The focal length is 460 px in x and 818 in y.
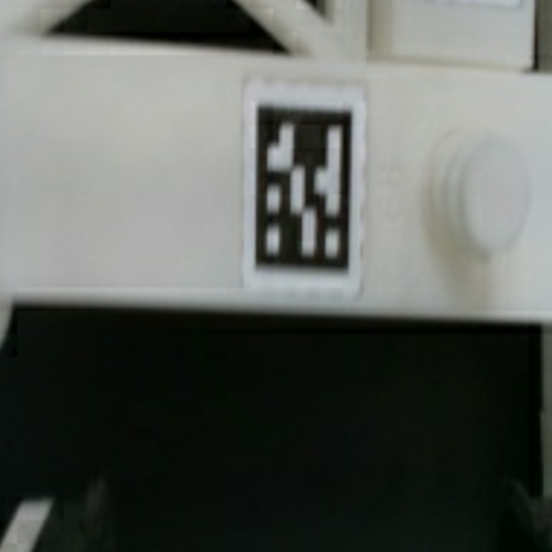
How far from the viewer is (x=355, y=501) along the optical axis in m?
0.207

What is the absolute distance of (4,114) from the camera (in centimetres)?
9.5

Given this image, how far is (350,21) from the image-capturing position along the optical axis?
103 mm

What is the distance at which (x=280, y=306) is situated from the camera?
0.322 ft

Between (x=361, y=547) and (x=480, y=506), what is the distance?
0.184ft

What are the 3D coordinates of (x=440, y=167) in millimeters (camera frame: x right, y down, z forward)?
(34, -13, 94)

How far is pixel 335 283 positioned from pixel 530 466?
0.161 metres

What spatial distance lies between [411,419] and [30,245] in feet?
0.531

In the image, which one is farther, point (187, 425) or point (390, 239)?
point (187, 425)

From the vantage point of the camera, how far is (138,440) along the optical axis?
19.8 cm

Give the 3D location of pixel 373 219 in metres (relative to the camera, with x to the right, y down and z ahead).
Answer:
(0.021, -0.007, 0.097)

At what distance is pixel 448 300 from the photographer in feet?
0.326

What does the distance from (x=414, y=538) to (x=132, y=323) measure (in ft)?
0.449

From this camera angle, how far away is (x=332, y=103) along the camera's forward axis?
0.096m

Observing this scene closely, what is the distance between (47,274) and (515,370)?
0.193 metres

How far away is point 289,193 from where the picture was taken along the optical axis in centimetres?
9.6

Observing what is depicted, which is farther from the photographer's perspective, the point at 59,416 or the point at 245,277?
the point at 59,416

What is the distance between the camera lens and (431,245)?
3.87 inches

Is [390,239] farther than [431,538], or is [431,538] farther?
[431,538]

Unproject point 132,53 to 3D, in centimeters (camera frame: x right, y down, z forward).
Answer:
(-2.9, -2.6, 9.4)
